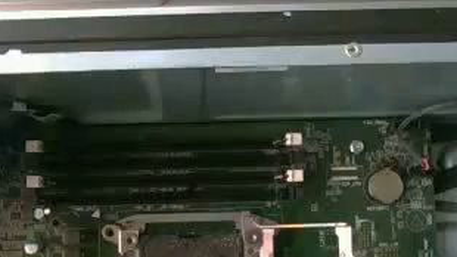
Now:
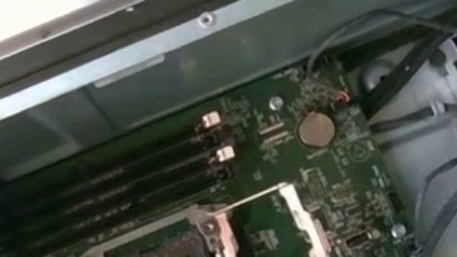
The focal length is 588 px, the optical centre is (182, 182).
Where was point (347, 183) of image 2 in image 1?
[394, 246]
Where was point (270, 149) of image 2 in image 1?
[335, 187]
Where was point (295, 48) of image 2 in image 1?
[396, 103]
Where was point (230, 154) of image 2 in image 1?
[299, 178]
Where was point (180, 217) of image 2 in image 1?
[228, 218]
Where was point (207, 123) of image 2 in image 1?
[288, 141]
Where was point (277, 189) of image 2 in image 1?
[332, 227]
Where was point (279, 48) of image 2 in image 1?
[384, 97]
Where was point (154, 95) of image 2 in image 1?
[254, 97]
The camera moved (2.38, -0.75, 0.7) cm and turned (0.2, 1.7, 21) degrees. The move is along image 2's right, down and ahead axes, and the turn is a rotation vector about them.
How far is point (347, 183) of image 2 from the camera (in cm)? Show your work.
In image 1: (394, 246)
Lens distortion: small
With the camera's turn undone = (394, 246) rotated by (-0.2, -1.7, -21) degrees = (384, 171)
Shift in x = 384 - 347 = 37 px
Pixels from centre = 384 - 182 = 202 px
Depth = (focal length × move right - pixels from centre × move ahead) / shift = (588 × 2.38 - 202 × 0.7) / 37 = (1399.44 - 141.4) / 37 = 1258.04 / 37 = 34.0 cm
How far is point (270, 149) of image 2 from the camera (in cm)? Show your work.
In image 1: (335, 187)
Lens distortion: small
With the camera's turn undone = (335, 187) rotated by (-0.2, -1.7, -21) degrees = (309, 137)
Shift in x = 309 - 270 = 39 px
Pixels from centre = 309 - 182 = 127 px
Depth = (focal length × move right - pixels from centre × move ahead) / shift = (588 × 2.38 - 127 × 0.7) / 39 = (1399.44 - 88.9) / 39 = 1310.54 / 39 = 33.6 cm
